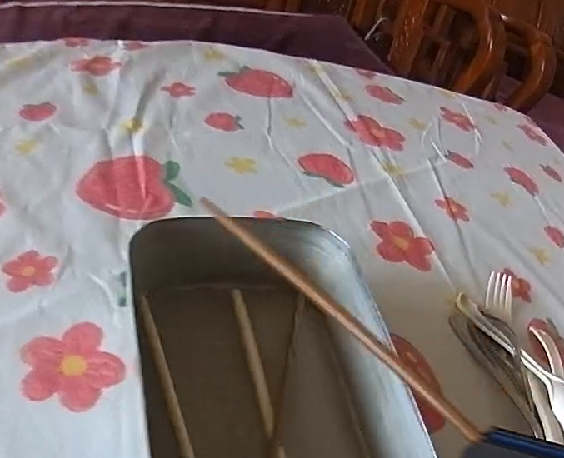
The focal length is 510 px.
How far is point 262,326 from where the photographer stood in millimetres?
295

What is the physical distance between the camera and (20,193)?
336mm

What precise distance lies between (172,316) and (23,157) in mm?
198

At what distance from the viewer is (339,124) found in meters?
0.529

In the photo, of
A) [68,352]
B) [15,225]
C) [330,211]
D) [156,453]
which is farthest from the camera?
[330,211]

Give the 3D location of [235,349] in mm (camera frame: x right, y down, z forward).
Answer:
(-26, 66, 277)

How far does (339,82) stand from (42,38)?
1.868 ft

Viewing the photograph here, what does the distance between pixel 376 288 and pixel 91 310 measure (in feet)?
0.621

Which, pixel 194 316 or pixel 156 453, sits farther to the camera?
pixel 194 316

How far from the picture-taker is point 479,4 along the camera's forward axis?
2.622 feet

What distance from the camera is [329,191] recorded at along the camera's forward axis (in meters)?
0.427

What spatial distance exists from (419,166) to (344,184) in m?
0.111

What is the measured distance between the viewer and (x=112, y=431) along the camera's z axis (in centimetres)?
22.3

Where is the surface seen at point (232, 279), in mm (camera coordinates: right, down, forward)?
(-29, 30, 305)

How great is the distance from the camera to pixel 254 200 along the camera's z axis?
0.390 metres

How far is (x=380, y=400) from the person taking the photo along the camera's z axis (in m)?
0.243

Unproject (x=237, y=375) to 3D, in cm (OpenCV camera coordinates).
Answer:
(-2.3, 7.8, 26.5)

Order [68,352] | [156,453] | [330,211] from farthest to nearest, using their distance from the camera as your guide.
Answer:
1. [330,211]
2. [68,352]
3. [156,453]

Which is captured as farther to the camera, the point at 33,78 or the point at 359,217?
the point at 33,78

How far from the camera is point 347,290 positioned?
281mm

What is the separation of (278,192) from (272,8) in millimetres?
965

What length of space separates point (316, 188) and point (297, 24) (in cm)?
83.2

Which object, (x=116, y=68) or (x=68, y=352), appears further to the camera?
(x=116, y=68)
